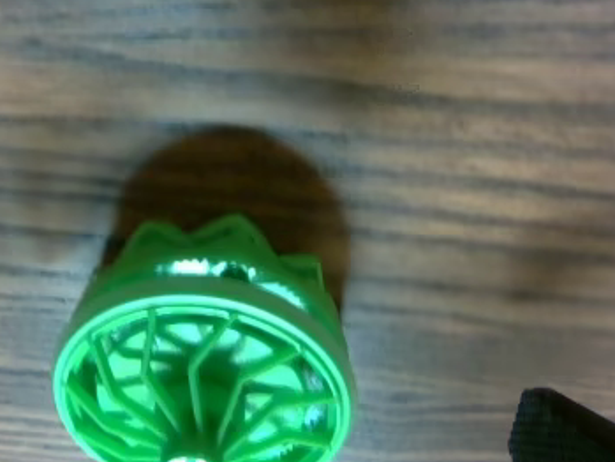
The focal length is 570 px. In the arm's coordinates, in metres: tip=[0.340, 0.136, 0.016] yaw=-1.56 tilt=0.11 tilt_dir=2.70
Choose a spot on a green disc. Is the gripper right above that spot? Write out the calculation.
Green disc: pixel (205, 381)
Spot straight below the gripper: (231, 421)
Error right in the image ~ -0.004 m
Error up in the image ~ 0.009 m
Image right, in the arm's axes = (cos(yaw), sin(yaw)) = (cos(-1.56), sin(-1.56)) = (0.011, -1.000)
Image up, in the arm's axes = (-sin(yaw), cos(yaw)) = (1.000, 0.011)
Move = error right * image right + error up * image up = -0.004 * (0.011, -1.000) + 0.009 * (1.000, 0.011) = (0.009, 0.004) m
Target = tip + move = (0.340, 0.136) + (0.009, 0.004) = (0.349, 0.140) m
Length of the move = sqrt(0.009**2 + 0.004**2) = 0.010 m
Lined up (within 0.02 m)? 0.010 < 0.02, so yes
